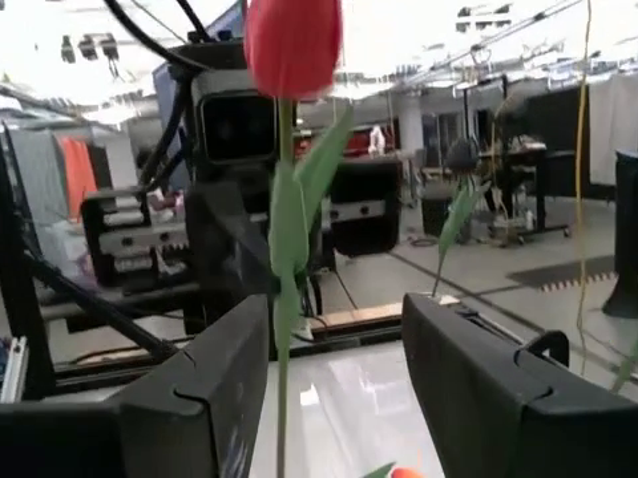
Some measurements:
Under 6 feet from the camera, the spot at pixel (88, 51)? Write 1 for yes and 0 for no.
0
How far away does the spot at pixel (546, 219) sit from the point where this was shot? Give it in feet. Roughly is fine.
17
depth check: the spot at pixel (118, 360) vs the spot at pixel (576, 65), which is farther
spot at pixel (576, 65)
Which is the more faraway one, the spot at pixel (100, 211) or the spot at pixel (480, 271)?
spot at pixel (480, 271)
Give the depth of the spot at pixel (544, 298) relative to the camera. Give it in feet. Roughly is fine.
11
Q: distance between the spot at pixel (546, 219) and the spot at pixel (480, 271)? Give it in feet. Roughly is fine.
5
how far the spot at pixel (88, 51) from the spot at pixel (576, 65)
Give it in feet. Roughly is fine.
18
